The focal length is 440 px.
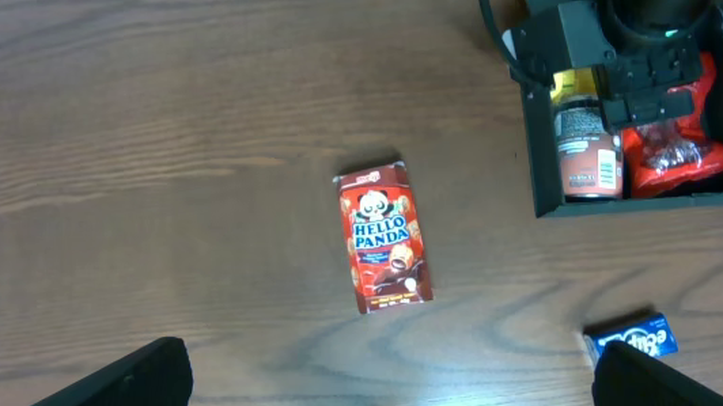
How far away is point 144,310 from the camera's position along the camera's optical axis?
0.508m

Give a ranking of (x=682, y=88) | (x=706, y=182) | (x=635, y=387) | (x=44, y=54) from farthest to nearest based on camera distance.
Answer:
1. (x=44, y=54)
2. (x=706, y=182)
3. (x=682, y=88)
4. (x=635, y=387)

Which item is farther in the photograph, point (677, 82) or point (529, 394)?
point (529, 394)

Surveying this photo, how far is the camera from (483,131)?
494mm

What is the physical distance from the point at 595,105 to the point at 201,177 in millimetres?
433

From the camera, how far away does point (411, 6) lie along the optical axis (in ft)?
1.743

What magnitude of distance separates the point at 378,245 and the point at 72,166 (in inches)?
15.37

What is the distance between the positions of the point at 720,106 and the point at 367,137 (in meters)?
0.378

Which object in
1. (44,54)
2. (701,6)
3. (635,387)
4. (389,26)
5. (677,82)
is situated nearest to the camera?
(635,387)

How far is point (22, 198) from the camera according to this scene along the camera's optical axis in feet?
1.807

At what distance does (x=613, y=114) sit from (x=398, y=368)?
1.045ft

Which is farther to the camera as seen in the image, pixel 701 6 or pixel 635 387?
pixel 701 6

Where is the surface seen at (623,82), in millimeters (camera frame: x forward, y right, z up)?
(323, 199, 92)

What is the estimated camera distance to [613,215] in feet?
1.510

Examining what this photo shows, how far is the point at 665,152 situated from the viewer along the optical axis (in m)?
0.417

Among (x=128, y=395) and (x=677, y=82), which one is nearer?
(x=128, y=395)

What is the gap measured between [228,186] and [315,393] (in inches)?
9.83

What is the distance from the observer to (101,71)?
56.8cm

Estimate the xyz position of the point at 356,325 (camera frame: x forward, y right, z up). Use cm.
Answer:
(47.6, -0.5, -13.2)

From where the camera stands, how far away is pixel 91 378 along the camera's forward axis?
77 mm

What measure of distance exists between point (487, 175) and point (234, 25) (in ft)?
1.181

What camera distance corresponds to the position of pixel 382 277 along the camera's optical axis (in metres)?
0.440

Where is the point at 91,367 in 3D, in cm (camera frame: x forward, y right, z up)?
(50.5, -30.0, -18.4)
